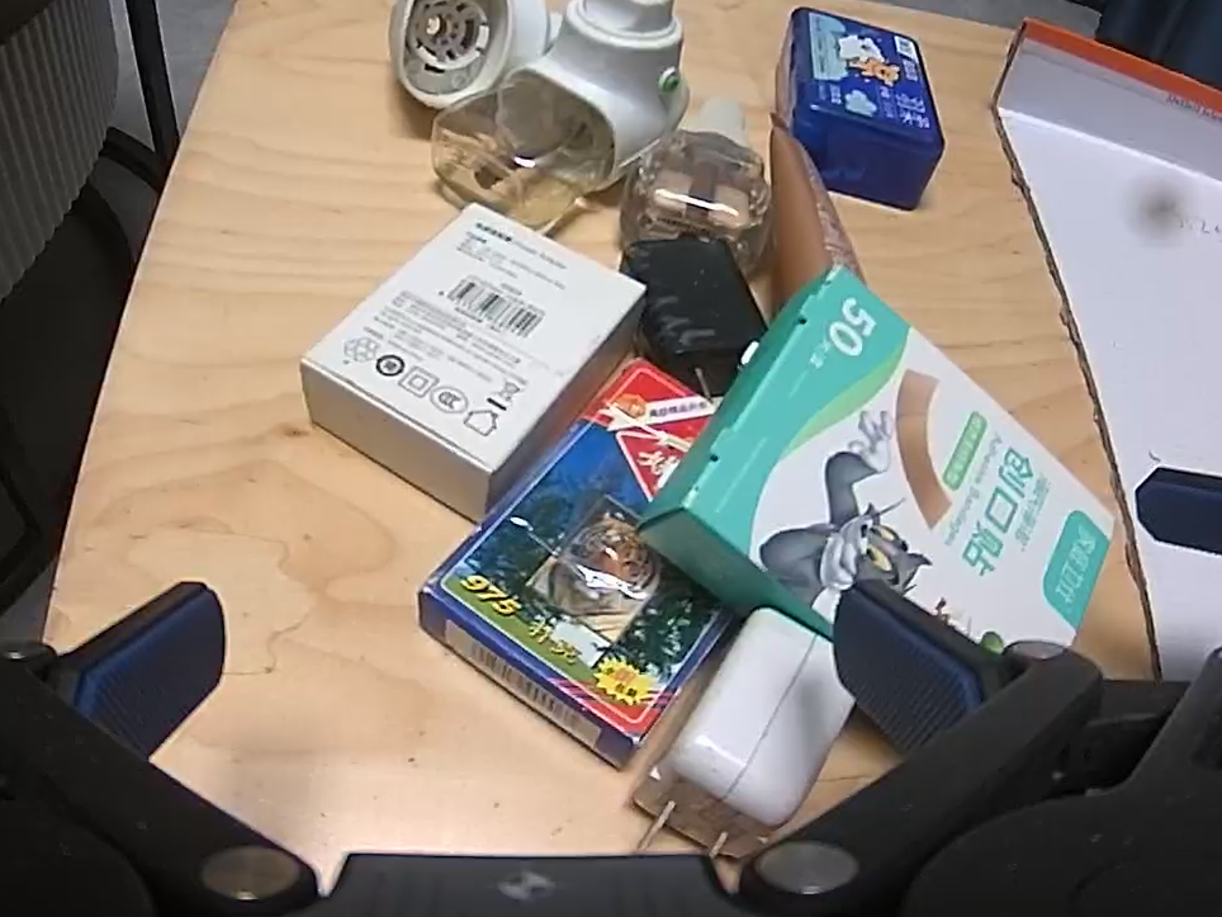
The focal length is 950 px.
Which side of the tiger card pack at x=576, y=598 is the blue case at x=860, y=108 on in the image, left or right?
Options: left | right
right
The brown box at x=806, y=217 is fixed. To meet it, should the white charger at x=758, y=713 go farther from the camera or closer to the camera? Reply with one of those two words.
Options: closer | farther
farther
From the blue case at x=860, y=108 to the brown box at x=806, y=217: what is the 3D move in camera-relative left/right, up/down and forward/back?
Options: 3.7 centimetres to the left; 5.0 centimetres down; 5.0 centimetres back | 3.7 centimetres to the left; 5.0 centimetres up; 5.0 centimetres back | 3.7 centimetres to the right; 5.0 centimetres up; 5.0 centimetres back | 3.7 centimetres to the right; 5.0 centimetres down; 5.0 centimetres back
3.7 centimetres to the left; 5.0 centimetres down; 5.0 centimetres back
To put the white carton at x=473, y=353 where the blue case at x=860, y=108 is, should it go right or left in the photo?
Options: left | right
right
